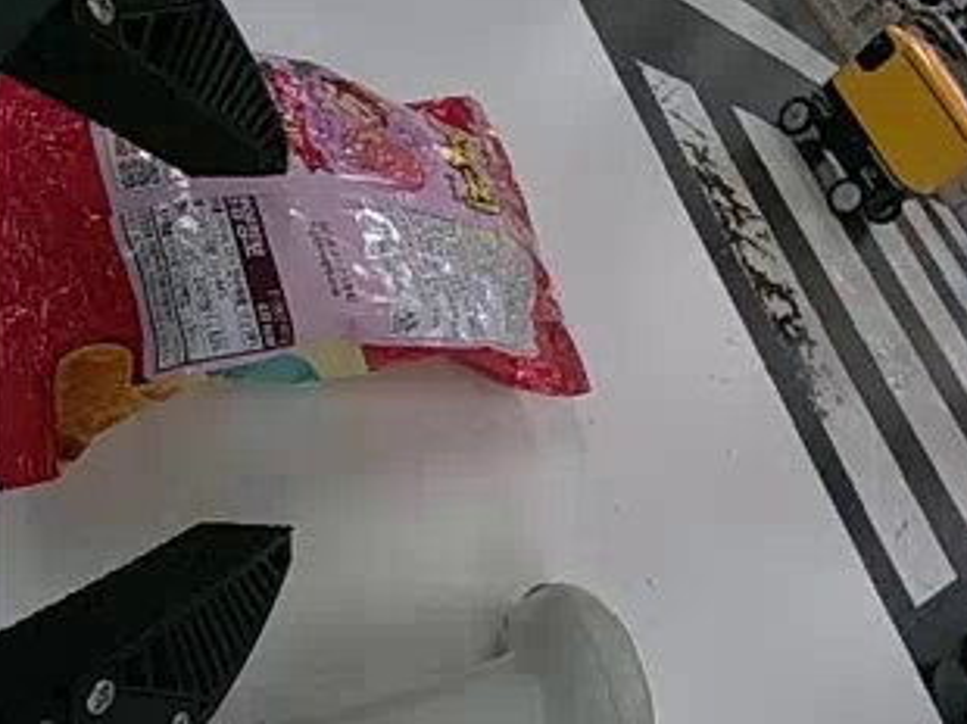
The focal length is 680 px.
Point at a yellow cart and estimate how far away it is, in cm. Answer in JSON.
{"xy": [893, 132], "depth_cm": 327.9}
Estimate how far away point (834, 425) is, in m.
2.26
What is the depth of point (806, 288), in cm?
271.7
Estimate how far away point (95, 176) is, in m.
0.21
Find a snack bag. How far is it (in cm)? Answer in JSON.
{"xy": [344, 266], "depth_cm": 22.8}
